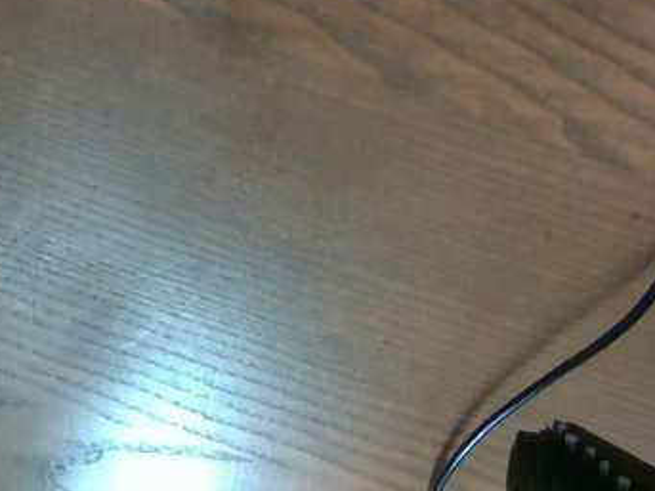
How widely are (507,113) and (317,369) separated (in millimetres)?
137

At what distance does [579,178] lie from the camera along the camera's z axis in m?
0.28

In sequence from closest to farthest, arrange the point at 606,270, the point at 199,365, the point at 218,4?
the point at 218,4
the point at 199,365
the point at 606,270

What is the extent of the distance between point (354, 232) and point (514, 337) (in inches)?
3.62

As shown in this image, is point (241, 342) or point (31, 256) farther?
point (241, 342)

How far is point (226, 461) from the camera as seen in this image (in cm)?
29.3

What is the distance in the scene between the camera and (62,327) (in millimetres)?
261

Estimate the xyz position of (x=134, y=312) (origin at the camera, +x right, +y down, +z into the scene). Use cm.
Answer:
(-8.5, 3.0, 26.5)

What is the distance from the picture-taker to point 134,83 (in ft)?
0.78

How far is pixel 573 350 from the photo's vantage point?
30.7 centimetres

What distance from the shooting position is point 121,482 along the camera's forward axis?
0.29m

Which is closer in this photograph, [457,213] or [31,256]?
[31,256]

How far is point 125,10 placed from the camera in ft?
0.76

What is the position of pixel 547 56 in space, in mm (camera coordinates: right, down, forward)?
(87, -77, 265)

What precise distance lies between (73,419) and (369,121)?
18.9 cm

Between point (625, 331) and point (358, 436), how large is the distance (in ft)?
0.43

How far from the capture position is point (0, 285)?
0.824 feet

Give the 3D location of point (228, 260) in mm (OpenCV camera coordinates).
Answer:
(-44, 7, 266)

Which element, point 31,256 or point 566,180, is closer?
point 31,256

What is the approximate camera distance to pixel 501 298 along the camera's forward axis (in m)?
0.29

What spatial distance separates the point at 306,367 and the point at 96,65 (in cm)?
15.9

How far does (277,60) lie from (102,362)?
15.2 centimetres

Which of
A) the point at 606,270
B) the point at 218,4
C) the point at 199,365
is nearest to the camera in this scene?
the point at 218,4
